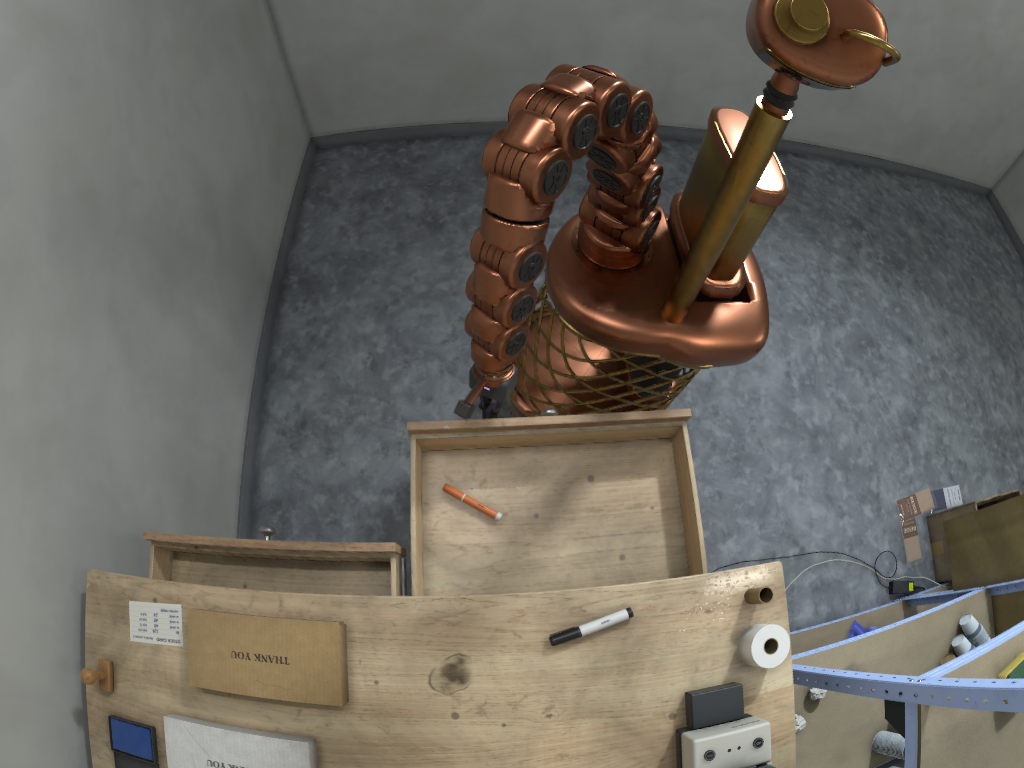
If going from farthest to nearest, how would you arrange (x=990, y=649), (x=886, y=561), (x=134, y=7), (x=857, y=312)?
(x=857, y=312)
(x=886, y=561)
(x=134, y=7)
(x=990, y=649)

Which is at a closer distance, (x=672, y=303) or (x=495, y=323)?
(x=495, y=323)

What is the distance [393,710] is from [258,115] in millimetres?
2004

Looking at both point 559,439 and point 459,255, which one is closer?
point 559,439

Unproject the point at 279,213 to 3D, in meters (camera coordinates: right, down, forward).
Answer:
(-0.984, -0.722, 1.961)

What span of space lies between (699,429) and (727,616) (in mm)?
1102

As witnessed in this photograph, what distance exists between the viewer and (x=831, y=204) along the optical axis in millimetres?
2289

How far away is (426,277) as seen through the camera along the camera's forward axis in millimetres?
2012

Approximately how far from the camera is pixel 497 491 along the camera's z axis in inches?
38.07

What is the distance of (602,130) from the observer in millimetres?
605

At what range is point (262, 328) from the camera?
5.966 feet

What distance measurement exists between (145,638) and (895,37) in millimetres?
3460

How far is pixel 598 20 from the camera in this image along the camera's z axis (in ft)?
5.892

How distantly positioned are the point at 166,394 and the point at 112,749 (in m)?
0.895

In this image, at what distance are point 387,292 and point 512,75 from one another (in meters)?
1.151

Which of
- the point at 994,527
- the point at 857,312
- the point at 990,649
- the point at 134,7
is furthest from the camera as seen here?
the point at 857,312

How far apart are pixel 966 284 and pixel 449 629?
10.511 ft

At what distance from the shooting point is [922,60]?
1.708m

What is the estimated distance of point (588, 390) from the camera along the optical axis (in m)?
1.345

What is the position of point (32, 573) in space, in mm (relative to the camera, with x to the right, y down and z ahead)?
(-887, 350, 618)

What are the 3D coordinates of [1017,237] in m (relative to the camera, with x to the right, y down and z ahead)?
(3.536, -1.025, 2.281)

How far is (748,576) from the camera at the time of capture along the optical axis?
76.7 cm

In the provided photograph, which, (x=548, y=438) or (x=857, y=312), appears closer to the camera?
(x=548, y=438)
